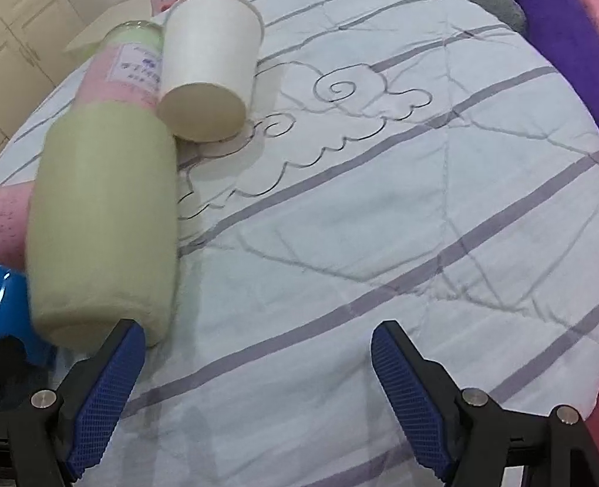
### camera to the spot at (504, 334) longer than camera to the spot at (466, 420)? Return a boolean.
true

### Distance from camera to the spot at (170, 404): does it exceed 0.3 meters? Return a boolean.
false

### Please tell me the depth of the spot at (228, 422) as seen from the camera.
0.126 meters

